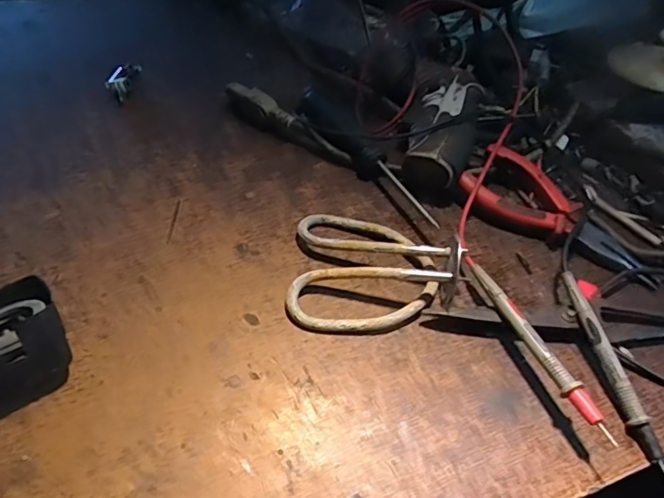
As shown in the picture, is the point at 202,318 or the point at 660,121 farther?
the point at 660,121

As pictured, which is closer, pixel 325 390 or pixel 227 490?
pixel 227 490

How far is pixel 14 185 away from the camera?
0.351 metres

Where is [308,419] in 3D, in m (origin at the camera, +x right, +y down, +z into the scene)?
(-0.013, 0.092, 0.279)

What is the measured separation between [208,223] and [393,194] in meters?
0.143

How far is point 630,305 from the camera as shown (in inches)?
14.14

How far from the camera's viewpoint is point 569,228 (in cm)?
38.2

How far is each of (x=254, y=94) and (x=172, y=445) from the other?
28.5cm

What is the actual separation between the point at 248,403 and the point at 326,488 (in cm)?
5.9

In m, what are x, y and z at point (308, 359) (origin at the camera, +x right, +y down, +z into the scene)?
(-0.014, 0.064, 0.302)

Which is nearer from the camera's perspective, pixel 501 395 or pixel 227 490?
pixel 227 490

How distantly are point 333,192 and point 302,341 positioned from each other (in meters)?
0.134

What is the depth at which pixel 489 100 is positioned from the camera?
1.689 ft

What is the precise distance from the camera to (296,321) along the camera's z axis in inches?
12.34

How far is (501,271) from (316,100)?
0.208 m

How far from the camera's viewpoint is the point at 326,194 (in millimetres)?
395

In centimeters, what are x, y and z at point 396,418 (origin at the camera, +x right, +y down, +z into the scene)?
(3.5, 9.3, 28.8)

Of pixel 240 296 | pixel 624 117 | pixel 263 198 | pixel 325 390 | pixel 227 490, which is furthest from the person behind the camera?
pixel 624 117

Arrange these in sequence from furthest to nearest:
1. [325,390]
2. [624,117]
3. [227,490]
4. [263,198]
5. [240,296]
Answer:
[624,117]
[263,198]
[240,296]
[325,390]
[227,490]

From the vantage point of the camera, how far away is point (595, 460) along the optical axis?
290mm

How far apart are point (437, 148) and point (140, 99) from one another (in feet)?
0.829

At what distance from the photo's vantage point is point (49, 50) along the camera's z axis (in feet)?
1.563

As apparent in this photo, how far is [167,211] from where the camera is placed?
36.0cm
